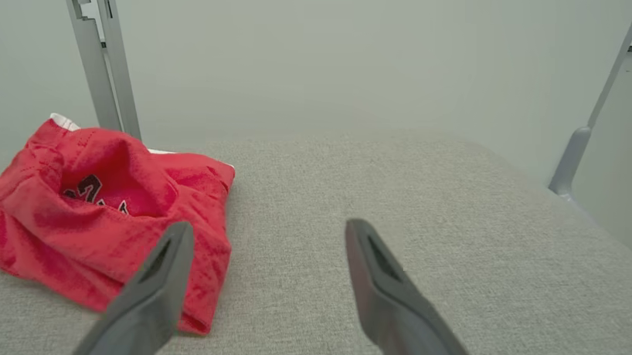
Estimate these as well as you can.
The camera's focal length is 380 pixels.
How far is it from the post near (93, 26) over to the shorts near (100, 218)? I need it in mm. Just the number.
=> 572
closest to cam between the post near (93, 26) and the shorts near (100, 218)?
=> shorts
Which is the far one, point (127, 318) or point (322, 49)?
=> point (322, 49)
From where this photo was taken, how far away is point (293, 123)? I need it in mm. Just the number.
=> 773
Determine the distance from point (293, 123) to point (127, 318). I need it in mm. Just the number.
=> 716
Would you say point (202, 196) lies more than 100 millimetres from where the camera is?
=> Yep.
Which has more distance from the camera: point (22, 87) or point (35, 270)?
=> point (22, 87)
